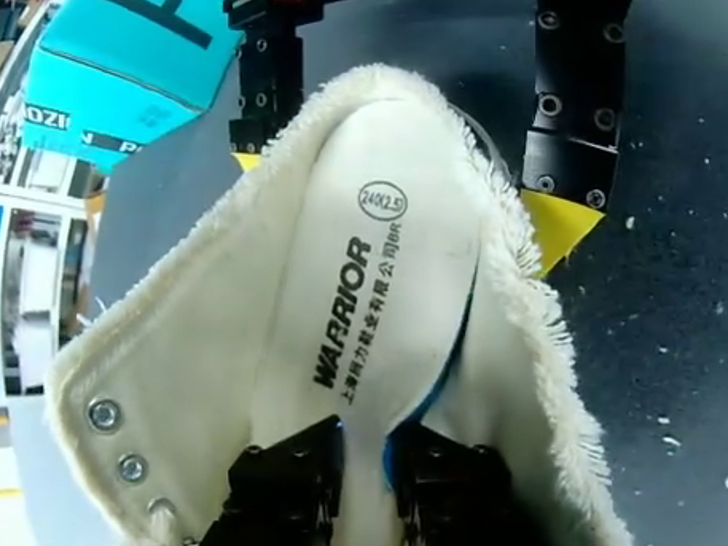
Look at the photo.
<question>I'd like the distance from the camera to the white printed insole at <373, 277>. (Unit: cm) Roughly is fine. Say it as you would aloud.</question>
<answer>ten centimetres</answer>
<question>i need the depth for pixel <196, 46>
(Unit: cm) Roughly is fine. Say it as you would aloud.</question>
<answer>nineteen centimetres</answer>
<question>Pixel <145, 230> is it farther from camera than pixel <387, 456>? (Y/N)</question>
<answer>Y</answer>
<question>Say the depth of pixel <297, 155>. (Unit: cm) Roughly is fine. Say it as you would aloud.</question>
<answer>ten centimetres</answer>
<question>What's the depth of pixel <270, 218> in this frame? (Unit: cm) Roughly is fine. Say it as you would aloud.</question>
<answer>ten centimetres</answer>
<question>camera to pixel <435, 414> distance pls
(Unit: cm) Roughly is fine. Say it as you would aloud.</question>
<answer>nine centimetres</answer>
<question>From the camera, how far is pixel <360, 408>? (Unit: cm) Roughly is fine. Say it as you would aloud.</question>
<answer>ten centimetres</answer>
